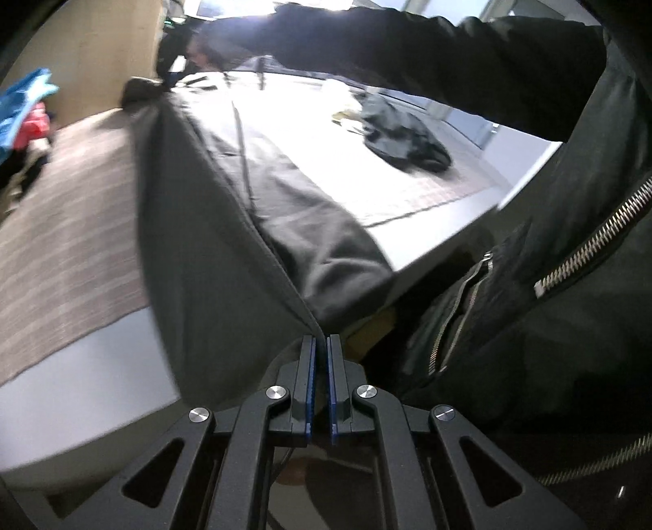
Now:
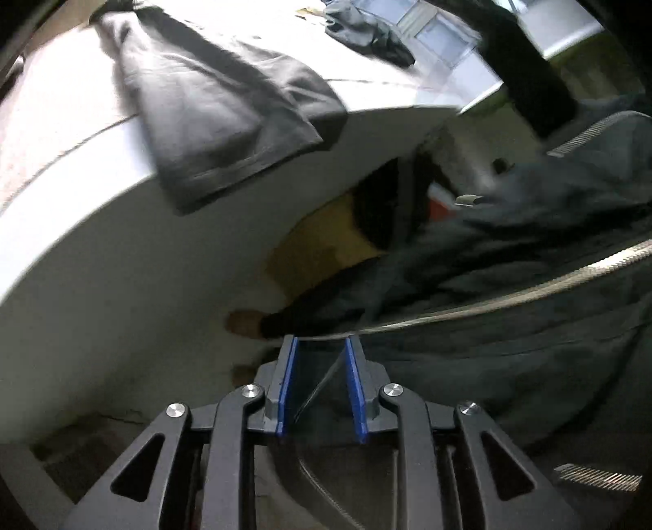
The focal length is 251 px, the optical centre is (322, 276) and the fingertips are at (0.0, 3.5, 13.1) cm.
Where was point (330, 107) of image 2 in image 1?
[377, 276]
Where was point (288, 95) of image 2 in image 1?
[334, 270]
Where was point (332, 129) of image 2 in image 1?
[380, 295]
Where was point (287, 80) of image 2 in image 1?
[332, 247]
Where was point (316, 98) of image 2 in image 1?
[362, 267]
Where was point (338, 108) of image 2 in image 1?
[386, 273]
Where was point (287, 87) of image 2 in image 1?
[332, 260]
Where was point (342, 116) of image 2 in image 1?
[389, 281]
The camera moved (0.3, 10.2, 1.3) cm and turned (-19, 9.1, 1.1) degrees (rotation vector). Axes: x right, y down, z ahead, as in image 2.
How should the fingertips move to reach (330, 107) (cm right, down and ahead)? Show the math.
Match in image 1: (377, 276)
Lens distortion: too large to triangulate
Estimated depth: about 22.2 cm
Right of the camera: about 0.8 cm
Down from the camera: about -17.8 cm
Offset = (right, down, depth) - fingertips = (0.8, -17.8, 22.2) - (0.0, 3.5, 13.1) = (0.8, -21.3, 9.1) cm
Between the fingers? no
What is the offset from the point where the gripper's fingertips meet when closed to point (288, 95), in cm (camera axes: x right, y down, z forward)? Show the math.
Match in image 1: (334, 270)
Lens distortion: too large to triangulate
Estimated depth: about 19.4 cm
Right of the camera: about -3.3 cm
Down from the camera: about -17.5 cm
Offset = (right, down, depth) - fingertips = (-3.3, -17.5, 19.4) - (0.0, 3.5, 13.1) = (-3.3, -21.0, 6.3) cm
Between the fingers? no
